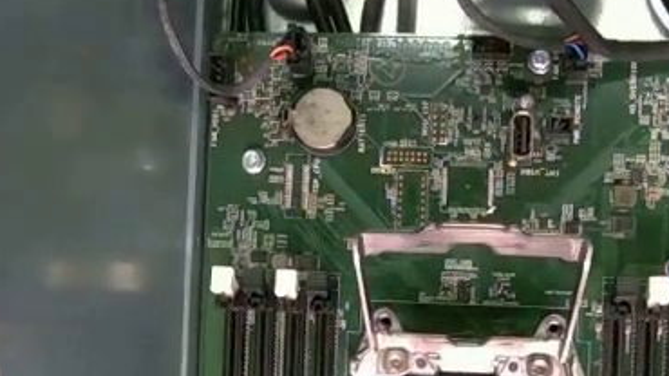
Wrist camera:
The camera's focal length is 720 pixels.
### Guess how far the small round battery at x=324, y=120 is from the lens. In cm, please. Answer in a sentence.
The z-distance from the camera to the small round battery at x=324, y=120 is 23.6cm.

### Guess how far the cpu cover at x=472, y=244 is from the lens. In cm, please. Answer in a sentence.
The z-distance from the camera to the cpu cover at x=472, y=244 is 23.5cm.

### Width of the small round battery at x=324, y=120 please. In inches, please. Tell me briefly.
The small round battery at x=324, y=120 is approximately 0.7in in width.

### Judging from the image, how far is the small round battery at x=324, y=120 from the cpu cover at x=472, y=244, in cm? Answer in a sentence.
The real-world distance between the small round battery at x=324, y=120 and the cpu cover at x=472, y=244 is approximately 6.4cm.

